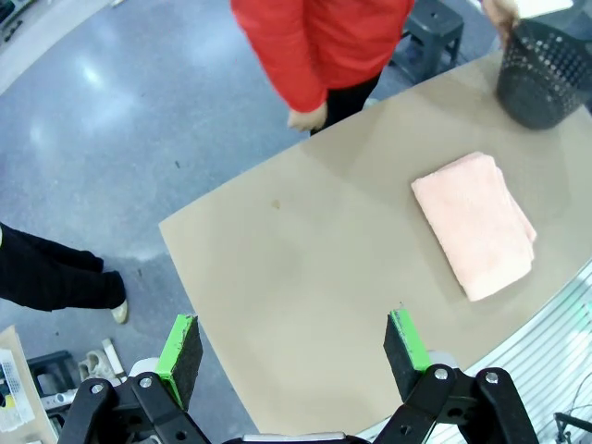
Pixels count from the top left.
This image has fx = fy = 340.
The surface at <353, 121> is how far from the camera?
28.9 inches
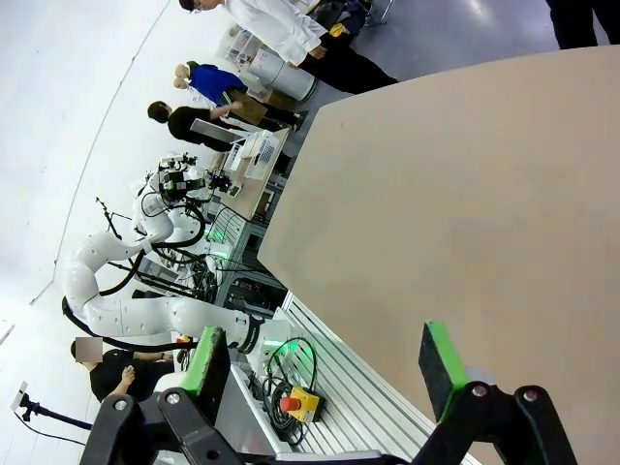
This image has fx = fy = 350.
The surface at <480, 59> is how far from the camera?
69.7 inches
